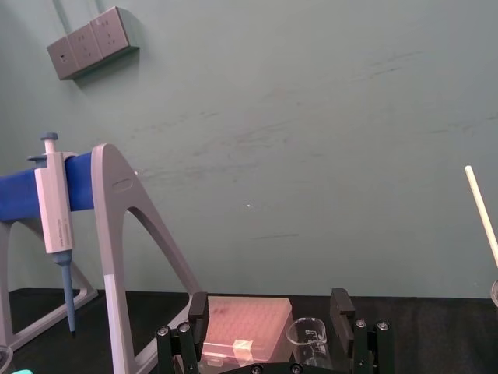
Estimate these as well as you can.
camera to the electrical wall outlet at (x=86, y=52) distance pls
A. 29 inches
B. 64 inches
A
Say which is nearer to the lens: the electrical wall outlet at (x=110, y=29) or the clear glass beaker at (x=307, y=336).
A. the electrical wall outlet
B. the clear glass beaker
B
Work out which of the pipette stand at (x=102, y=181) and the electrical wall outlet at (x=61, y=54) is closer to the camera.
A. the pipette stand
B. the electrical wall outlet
A
